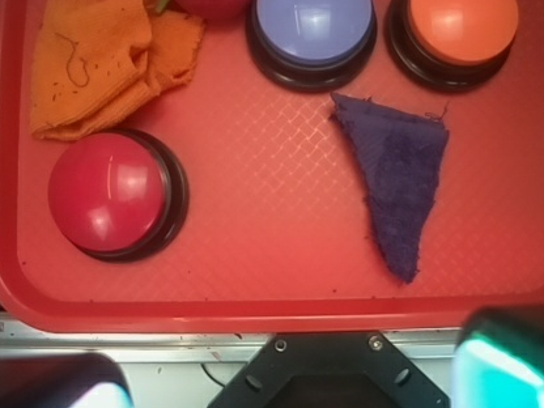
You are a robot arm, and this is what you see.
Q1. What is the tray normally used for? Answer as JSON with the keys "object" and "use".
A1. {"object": "tray", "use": "carrying or holding items"}

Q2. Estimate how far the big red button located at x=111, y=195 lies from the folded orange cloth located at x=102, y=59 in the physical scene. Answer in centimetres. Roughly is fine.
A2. 10

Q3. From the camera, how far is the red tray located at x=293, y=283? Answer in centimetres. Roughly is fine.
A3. 30

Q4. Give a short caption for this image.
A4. Buttons and cloths on a tray

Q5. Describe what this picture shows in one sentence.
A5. A gripper's camera looks down at a red tray holding several round, domed buttons with black bases and a couple of pieces of cloth.

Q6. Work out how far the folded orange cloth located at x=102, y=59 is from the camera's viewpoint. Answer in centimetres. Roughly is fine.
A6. 30

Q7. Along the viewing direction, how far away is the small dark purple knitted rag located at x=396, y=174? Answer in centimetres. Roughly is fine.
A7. 29

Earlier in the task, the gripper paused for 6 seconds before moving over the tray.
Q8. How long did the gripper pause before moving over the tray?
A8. The gripper paused for 6 seconds.

